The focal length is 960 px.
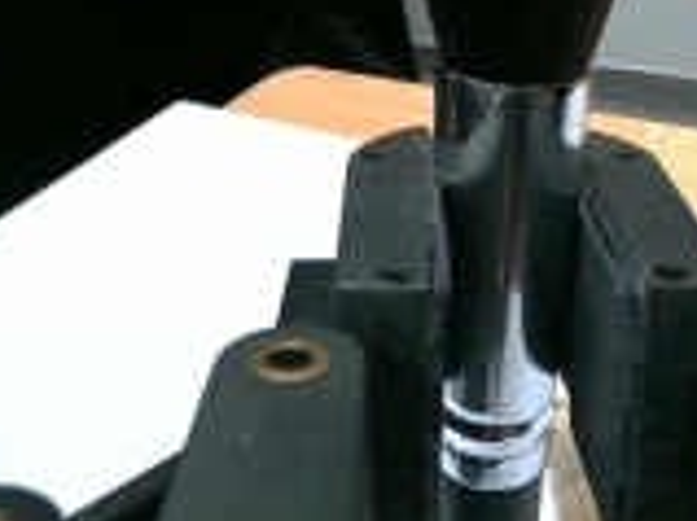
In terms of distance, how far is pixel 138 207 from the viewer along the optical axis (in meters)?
0.547

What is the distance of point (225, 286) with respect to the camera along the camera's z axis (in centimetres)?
46.1

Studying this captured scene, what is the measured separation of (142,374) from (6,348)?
8.4cm

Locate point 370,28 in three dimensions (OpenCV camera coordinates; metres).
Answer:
(0.041, -0.417, 1.676)

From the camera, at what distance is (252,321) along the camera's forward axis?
1.427ft

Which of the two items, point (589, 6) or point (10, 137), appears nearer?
point (589, 6)

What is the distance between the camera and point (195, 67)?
5.385 ft

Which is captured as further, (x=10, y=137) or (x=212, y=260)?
(x=10, y=137)

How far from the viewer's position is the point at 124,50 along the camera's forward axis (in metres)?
1.530

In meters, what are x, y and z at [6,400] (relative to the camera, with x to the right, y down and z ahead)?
(-0.148, 0.060, 0.435)

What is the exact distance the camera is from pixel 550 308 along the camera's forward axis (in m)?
0.093

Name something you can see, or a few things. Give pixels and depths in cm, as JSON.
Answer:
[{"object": "makeup brush", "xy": [510, 67], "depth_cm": 8.0}]

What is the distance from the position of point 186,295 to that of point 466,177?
0.391m

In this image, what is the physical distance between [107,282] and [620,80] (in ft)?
4.336

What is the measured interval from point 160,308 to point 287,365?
1.320 ft

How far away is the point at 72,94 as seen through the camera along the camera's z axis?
1475mm

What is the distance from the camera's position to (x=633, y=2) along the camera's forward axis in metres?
1.510

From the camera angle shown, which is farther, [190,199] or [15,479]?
[190,199]
